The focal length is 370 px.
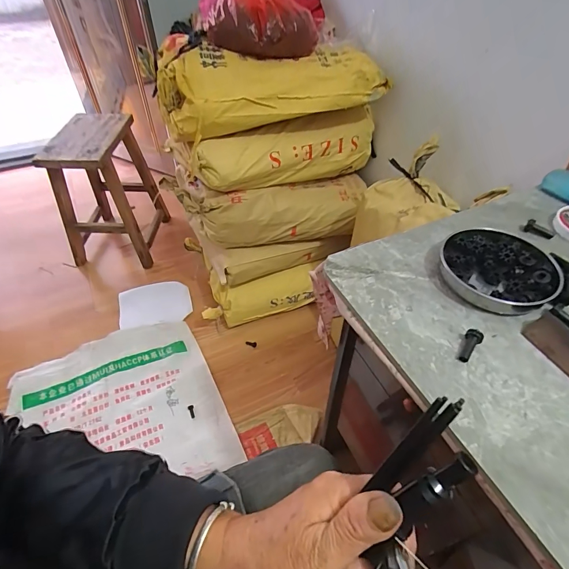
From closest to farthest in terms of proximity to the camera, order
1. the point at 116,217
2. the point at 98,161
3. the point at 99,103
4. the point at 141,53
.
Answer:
the point at 141,53
the point at 98,161
the point at 116,217
the point at 99,103

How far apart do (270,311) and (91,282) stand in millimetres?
909

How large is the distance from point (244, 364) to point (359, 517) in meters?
1.11

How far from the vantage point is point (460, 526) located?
1.869ft

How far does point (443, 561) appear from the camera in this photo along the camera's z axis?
896 mm

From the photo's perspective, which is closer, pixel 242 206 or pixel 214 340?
pixel 242 206

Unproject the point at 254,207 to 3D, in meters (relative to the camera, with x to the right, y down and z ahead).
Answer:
(-0.093, -0.239, 1.135)

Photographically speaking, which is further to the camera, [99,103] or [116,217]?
[99,103]

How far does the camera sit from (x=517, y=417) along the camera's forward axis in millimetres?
352

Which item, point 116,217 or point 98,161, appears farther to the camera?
point 116,217

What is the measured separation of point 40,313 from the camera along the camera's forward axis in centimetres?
150.5

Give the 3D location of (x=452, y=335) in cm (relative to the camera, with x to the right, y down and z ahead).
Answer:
(19.3, 5.9, 42.0)

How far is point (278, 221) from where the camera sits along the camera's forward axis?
1.18 m

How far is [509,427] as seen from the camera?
34.6 centimetres

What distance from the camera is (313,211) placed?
1203 millimetres

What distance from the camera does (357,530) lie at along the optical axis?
203 mm

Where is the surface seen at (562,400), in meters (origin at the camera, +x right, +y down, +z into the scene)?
(0.275, 0.115, 0.363)

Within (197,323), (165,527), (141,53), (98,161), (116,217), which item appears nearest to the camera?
(165,527)

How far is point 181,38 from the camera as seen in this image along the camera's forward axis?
96.7cm

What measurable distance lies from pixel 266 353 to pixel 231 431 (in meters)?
0.30

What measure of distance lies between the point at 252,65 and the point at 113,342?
1.02 metres

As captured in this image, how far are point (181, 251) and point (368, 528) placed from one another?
164.3 cm

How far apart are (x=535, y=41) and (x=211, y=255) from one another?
1361 millimetres
